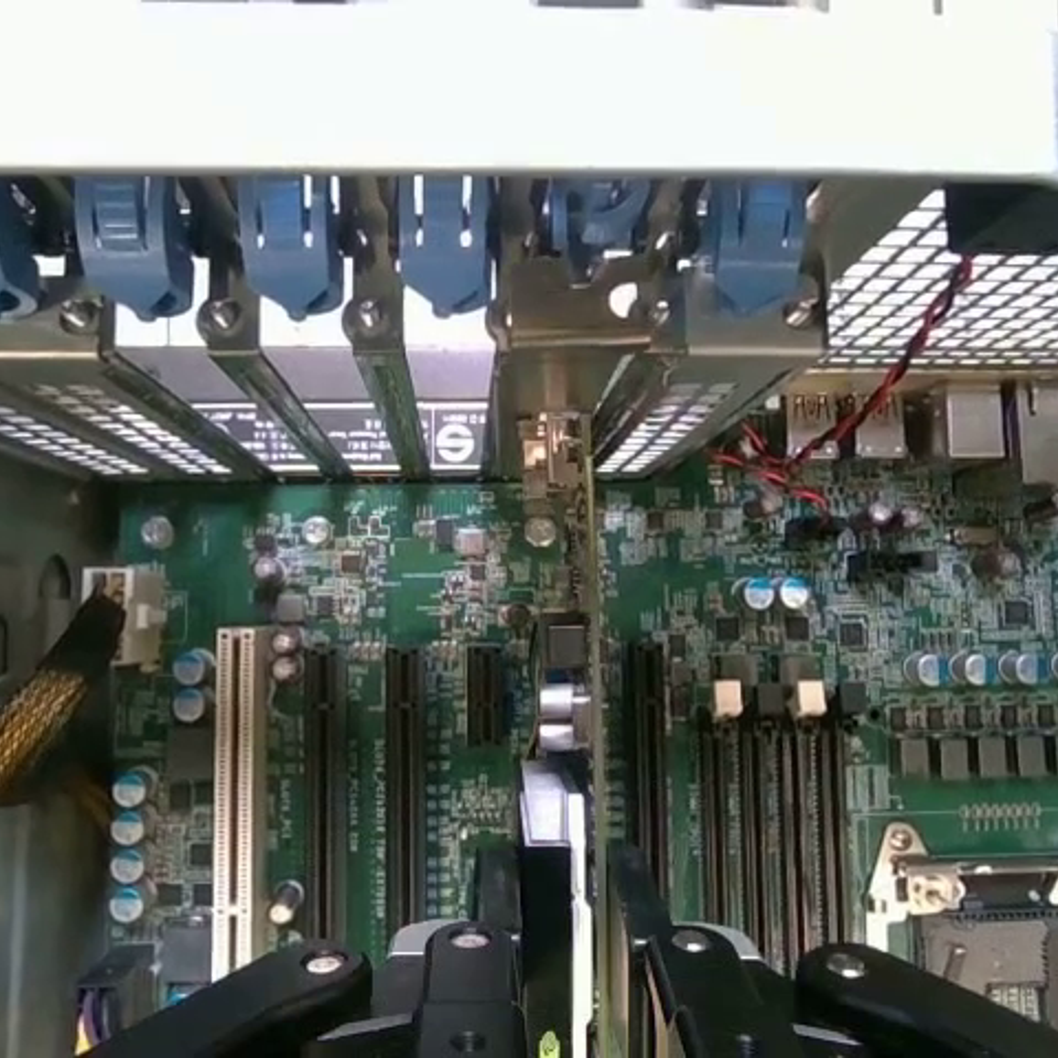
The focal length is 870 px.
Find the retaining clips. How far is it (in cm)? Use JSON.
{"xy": [263, 232], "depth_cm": 10.7}
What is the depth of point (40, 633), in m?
0.201
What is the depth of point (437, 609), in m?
0.228
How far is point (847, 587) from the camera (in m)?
0.232
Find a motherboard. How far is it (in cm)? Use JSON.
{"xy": [1023, 598], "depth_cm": 23.4}
